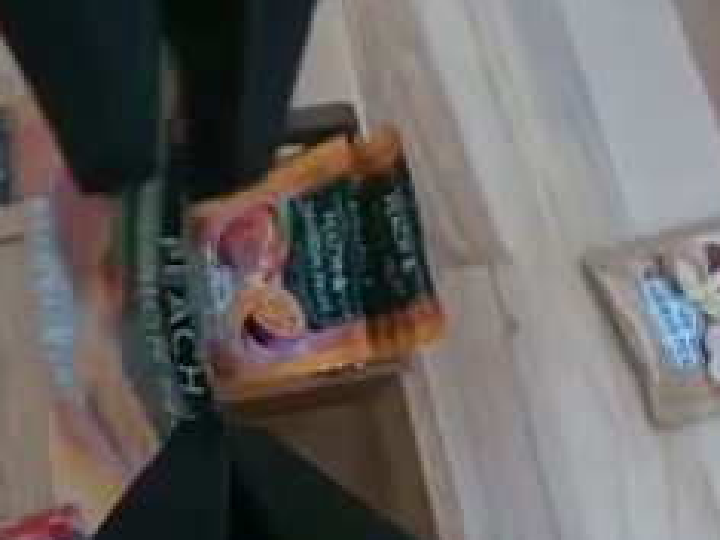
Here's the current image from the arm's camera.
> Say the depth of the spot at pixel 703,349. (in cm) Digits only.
37.6
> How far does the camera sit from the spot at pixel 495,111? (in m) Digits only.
0.403
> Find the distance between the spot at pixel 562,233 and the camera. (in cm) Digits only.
38.8
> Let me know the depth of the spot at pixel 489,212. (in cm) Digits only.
38.7
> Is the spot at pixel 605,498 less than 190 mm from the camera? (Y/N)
N
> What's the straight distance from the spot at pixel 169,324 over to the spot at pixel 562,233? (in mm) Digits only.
288
